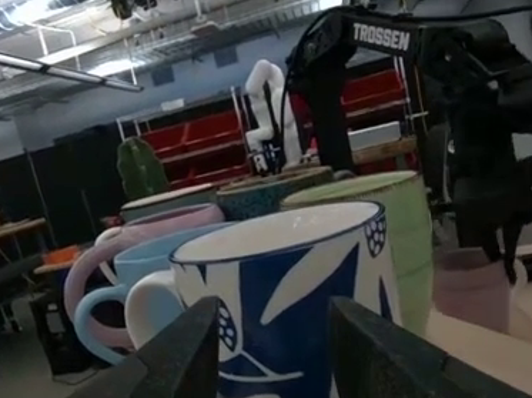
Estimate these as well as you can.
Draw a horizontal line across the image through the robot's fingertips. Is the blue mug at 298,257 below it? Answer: no
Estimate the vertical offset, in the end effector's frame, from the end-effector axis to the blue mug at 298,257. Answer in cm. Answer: 0.2 cm up
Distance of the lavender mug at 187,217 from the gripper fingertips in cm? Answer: 23.5 cm
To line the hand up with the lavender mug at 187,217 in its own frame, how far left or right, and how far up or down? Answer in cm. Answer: 4.9 cm left, 4.3 cm down
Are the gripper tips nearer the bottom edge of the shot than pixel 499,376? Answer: no
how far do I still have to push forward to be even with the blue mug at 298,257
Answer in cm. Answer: 3.5 cm
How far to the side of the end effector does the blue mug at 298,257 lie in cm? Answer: 0.8 cm right
